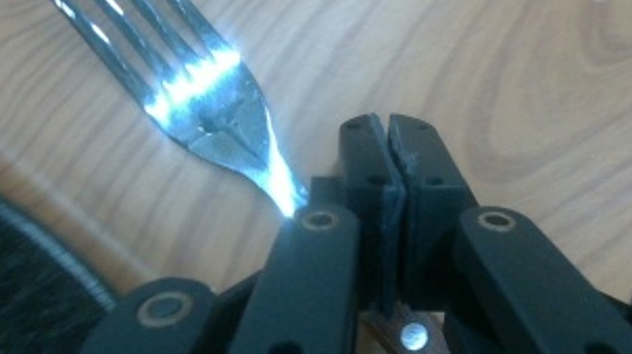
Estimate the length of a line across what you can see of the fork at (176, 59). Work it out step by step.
True size ≈ 2.4 cm
Opposite edges: (132, 97), (213, 28)
Size in pixels = √((213 - 132)² + (97 - 28)²) = 106 px
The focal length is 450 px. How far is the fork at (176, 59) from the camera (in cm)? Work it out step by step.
Depth = focal length × true size / size in pixels = 450 × 2.4 / 106 = 10.2 cm
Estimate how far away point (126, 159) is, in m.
0.102
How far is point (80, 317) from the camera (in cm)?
8.4
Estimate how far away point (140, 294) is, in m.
0.066
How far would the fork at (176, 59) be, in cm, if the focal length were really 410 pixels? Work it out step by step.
Depth = focal length × true size / size in pixels = 410 × 2.4 / 106 = 9.3 cm
